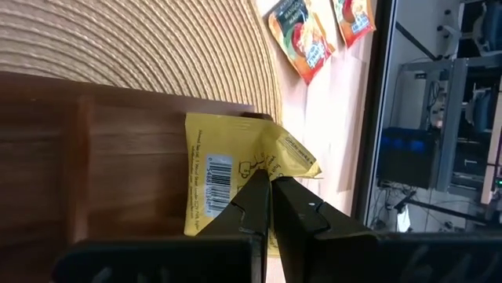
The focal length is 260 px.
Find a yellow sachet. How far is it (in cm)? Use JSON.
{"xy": [238, 145], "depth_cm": 12.1}
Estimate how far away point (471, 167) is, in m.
2.189
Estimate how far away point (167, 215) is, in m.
0.160
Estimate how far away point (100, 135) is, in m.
0.131
